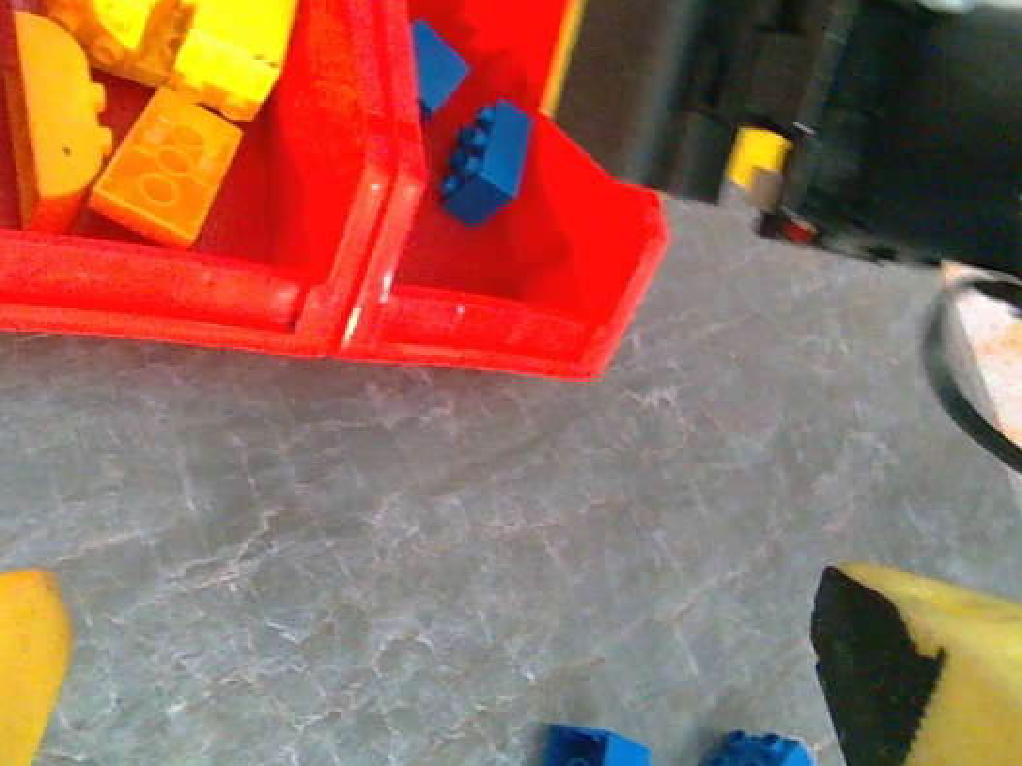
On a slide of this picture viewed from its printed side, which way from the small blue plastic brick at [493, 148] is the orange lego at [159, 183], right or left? left
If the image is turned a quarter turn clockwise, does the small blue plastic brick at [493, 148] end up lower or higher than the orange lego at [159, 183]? lower
